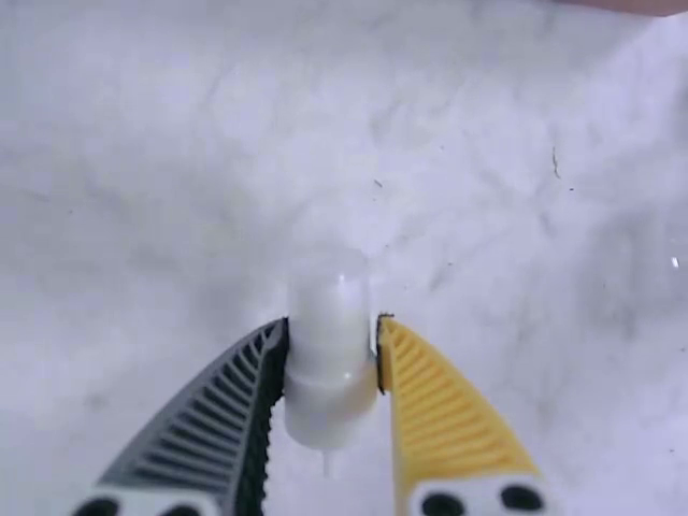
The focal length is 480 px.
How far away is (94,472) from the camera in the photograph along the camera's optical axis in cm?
16.0

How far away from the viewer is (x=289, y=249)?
0.161 metres

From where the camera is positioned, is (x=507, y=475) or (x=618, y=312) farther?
(x=618, y=312)

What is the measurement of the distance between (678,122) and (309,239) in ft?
0.468

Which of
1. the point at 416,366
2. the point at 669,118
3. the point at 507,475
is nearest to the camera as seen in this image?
the point at 507,475

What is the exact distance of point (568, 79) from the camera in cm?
17.0

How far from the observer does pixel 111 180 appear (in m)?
0.150

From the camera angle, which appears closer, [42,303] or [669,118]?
[42,303]

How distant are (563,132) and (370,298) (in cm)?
9.0

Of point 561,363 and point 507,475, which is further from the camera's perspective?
point 561,363

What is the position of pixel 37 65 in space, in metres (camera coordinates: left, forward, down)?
(0.091, 0.143, -0.058)

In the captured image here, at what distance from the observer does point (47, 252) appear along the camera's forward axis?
150 mm

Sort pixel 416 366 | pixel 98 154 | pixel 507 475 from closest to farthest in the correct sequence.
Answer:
pixel 507 475
pixel 416 366
pixel 98 154

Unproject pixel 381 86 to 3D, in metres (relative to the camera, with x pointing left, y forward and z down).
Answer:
(-0.012, 0.160, -0.057)

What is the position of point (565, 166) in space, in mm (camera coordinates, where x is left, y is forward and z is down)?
(-79, 173, -33)

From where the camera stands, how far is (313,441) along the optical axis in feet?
0.406

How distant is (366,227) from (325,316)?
0.052 meters

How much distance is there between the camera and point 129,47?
0.147m

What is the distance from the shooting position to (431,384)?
0.106 metres

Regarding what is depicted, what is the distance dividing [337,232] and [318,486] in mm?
91

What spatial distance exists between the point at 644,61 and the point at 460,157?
7.6cm

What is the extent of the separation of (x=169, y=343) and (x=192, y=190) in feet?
0.165

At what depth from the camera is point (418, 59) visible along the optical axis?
0.527 feet
